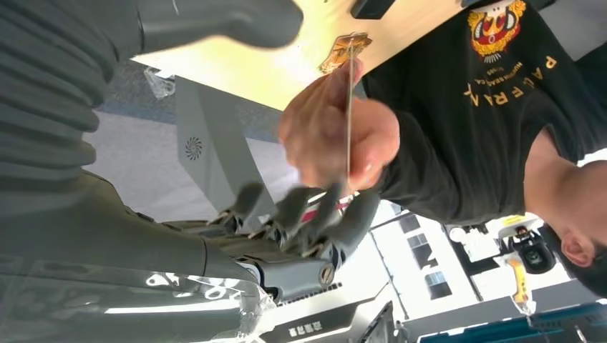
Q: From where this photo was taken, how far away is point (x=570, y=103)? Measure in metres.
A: About 0.421 metres.
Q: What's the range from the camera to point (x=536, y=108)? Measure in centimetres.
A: About 42.6 centimetres.
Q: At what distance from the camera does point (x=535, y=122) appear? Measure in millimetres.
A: About 426 millimetres.
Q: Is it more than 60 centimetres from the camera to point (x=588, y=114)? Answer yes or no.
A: No.
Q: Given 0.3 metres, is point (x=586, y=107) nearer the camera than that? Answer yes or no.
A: No.
